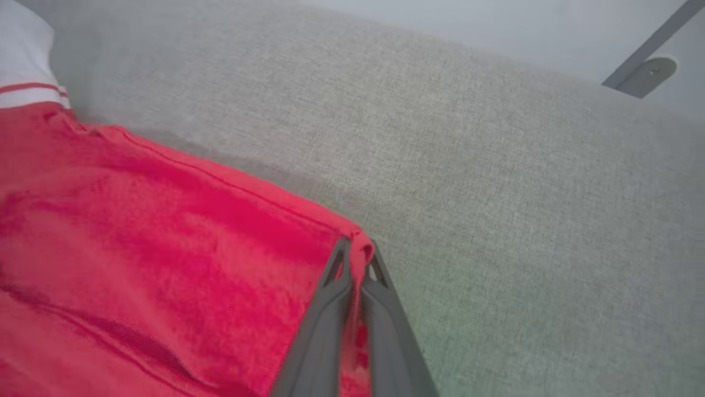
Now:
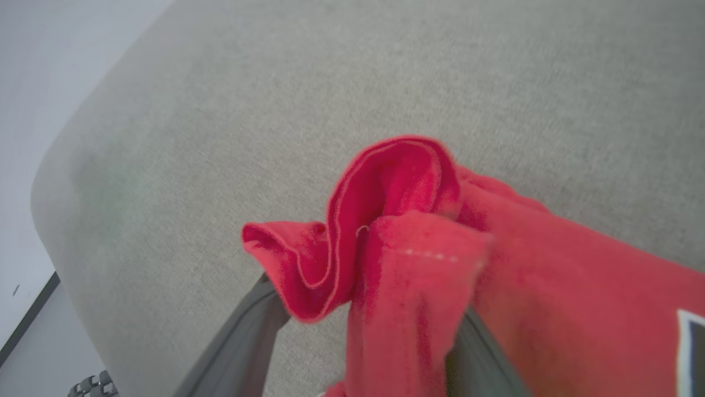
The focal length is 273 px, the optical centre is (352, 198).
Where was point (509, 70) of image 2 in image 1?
[190, 109]
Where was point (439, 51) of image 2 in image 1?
[139, 87]
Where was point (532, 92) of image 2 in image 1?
[202, 131]
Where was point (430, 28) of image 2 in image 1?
[139, 59]
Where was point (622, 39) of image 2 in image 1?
[287, 76]
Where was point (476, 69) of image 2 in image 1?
[165, 107]
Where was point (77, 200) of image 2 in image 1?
out of view
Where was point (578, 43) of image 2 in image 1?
[252, 80]
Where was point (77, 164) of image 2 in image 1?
out of view
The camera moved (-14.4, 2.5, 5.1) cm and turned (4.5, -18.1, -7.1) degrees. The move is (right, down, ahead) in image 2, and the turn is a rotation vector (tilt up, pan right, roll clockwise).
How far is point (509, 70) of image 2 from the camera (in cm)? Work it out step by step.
Same point in image 1: (190, 109)
Lens distortion: small
Without the rotation = (190, 109) rotated by (-4.5, 18.1, 7.1) degrees = (302, 129)
Shift in x = 302 - 509 = -207 px
Pixels from centre = 302 - 352 = -50 px
Depth = (focal length × move right - pixels from centre × move ahead) / shift = (273 × (-14.4) - (-50) × 5.1) / (-207) = (-3931.2 - (-255)) / (-207) = -3676.2 / (-207) = 17.8 cm
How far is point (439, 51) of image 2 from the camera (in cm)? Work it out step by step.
Same point in image 1: (139, 87)
Lens distortion: small
Without the rotation = (139, 87) rotated by (-4.5, 18.1, 7.1) degrees = (267, 110)
Shift in x = 267 - 439 = -172 px
Pixels from centre = 267 - 352 = -85 px
Depth = (focal length × move right - pixels from centre × move ahead) / shift = (273 × (-14.4) - (-85) × 5.1) / (-172) = (-3931.2 - (-433.5)) / (-172) = -3497.7 / (-172) = 20.3 cm
